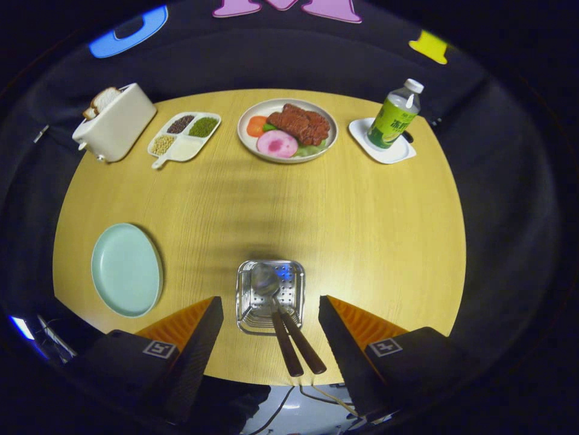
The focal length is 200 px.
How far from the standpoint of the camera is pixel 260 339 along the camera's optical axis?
246 mm

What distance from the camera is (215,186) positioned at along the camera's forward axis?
13.56 inches

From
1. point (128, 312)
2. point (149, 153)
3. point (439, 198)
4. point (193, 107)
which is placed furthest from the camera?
point (193, 107)

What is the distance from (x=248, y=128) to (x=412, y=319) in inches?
20.86

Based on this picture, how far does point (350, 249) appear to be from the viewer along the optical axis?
30.1 centimetres

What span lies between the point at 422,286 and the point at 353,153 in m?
0.316

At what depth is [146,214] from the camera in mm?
326

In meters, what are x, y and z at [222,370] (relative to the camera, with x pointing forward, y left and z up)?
(0.220, 0.105, -0.295)

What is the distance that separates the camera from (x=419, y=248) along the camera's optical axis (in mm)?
299

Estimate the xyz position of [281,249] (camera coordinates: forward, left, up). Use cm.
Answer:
(30.0, 1.1, -5.7)

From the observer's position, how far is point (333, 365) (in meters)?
0.230

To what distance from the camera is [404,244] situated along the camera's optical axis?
30.2 cm

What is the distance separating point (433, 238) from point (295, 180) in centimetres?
29.6

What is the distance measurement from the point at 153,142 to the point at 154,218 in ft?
0.749

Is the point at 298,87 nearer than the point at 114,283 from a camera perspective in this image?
No

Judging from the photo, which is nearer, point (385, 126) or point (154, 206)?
point (385, 126)

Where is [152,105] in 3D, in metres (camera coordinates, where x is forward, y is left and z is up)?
(0.389, 0.397, 0.396)

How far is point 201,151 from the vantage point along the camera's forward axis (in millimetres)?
373

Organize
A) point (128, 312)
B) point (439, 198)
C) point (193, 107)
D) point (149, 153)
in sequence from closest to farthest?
point (128, 312) → point (439, 198) → point (149, 153) → point (193, 107)

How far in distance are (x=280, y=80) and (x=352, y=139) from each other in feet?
1.029

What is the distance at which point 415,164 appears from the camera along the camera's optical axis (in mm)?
362

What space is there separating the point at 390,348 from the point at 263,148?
1.239ft

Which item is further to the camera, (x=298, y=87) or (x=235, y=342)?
(x=298, y=87)
